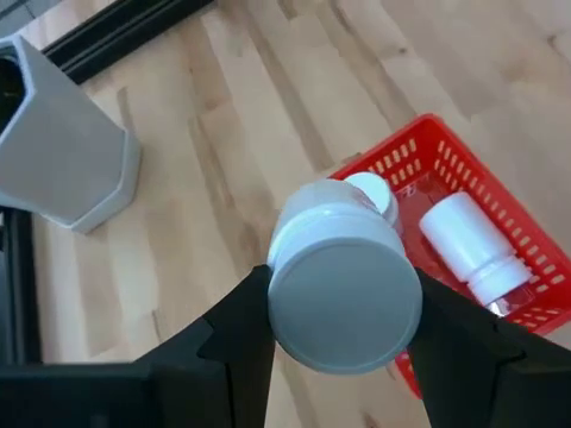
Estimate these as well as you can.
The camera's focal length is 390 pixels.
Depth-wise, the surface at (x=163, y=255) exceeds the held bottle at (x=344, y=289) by 28.9 centimeters.
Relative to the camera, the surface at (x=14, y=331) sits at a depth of 39.1 centimeters.
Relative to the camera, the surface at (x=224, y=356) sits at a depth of 6.1 centimeters.
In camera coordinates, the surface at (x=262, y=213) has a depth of 35.0 centimeters.
